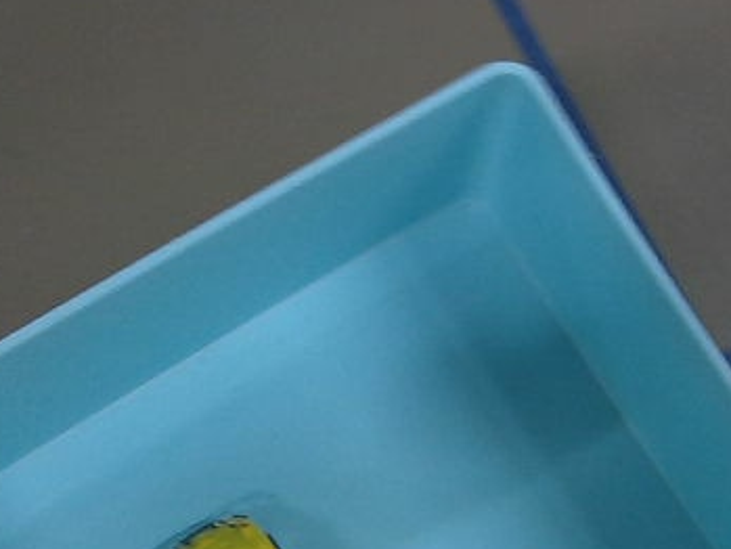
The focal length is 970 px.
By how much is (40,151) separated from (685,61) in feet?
0.952

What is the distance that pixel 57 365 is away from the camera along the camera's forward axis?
0.332 metres

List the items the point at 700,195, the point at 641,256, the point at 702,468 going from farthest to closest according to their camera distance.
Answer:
the point at 700,195 → the point at 702,468 → the point at 641,256

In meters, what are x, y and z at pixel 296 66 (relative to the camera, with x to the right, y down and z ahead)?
(-0.031, -0.093, 0.444)

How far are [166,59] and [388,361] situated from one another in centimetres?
16.9

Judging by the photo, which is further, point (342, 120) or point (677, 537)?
point (342, 120)

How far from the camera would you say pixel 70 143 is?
435mm

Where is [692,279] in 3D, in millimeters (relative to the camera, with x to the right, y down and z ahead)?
(141, 2, 415)

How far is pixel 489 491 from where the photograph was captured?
0.391 meters

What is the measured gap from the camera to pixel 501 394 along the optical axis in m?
0.401

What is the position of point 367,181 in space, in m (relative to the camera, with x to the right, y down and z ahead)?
(0.001, -0.033, 0.348)

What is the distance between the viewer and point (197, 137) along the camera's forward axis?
17.14 inches

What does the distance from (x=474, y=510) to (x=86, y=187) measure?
21.6 cm

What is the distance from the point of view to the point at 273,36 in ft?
1.466

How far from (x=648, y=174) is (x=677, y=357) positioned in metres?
0.123

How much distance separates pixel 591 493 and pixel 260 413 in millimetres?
140

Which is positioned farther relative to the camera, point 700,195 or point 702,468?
point 700,195

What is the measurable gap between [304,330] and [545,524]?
0.128 meters

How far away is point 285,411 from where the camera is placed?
399 mm

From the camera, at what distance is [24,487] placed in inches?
15.38

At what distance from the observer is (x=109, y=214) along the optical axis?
1.402 ft

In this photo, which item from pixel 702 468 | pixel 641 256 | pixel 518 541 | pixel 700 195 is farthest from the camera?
pixel 700 195

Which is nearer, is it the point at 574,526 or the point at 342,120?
the point at 574,526
